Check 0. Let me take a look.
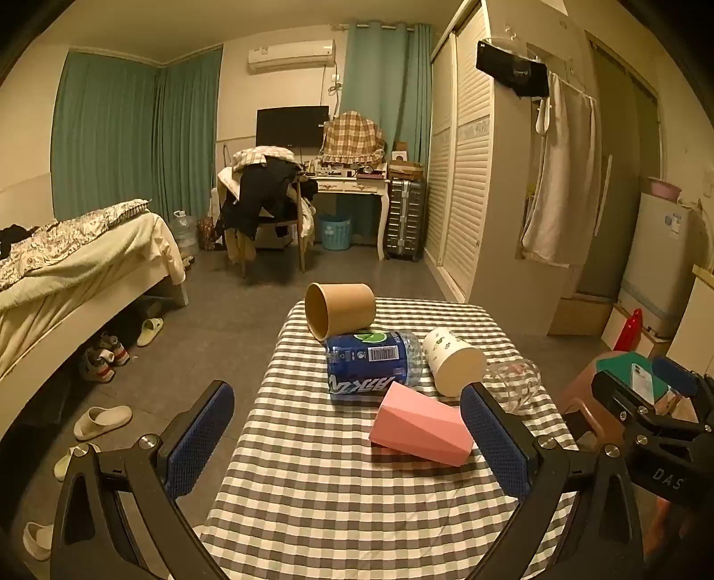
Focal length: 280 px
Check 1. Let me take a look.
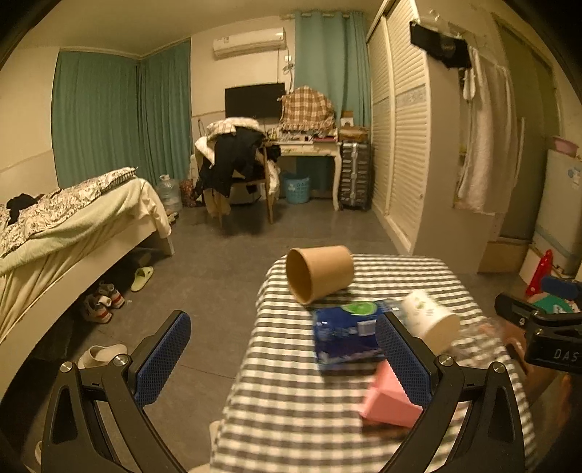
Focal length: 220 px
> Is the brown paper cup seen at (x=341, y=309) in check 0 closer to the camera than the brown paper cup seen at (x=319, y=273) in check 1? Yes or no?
No.
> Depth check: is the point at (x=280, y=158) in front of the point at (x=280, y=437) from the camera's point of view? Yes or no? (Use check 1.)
No.
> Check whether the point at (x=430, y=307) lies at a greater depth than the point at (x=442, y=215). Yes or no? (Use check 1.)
No.
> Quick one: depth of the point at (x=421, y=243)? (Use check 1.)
44.0 in.
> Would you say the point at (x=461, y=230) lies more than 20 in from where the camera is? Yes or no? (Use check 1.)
Yes.
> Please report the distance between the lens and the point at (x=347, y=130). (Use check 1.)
77.9 in.
